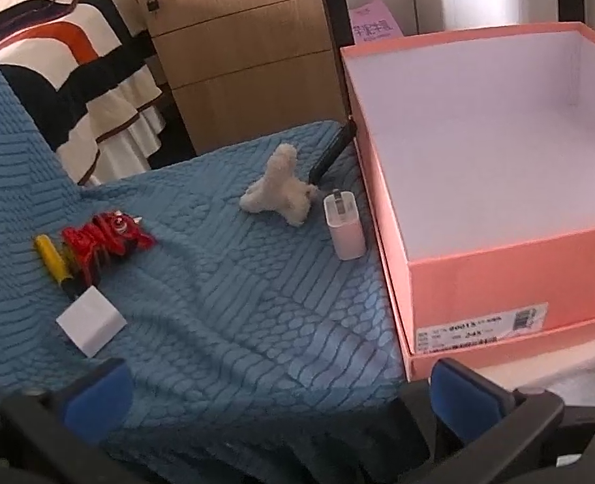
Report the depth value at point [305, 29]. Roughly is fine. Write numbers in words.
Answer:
one thousand fifty-nine millimetres
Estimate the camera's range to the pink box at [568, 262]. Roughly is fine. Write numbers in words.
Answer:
two hundred forty-nine millimetres
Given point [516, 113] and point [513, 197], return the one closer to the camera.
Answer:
point [513, 197]
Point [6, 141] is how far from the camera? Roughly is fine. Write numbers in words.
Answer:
five hundred fifteen millimetres
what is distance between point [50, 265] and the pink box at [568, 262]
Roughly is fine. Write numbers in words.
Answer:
five hundred twenty-seven millimetres
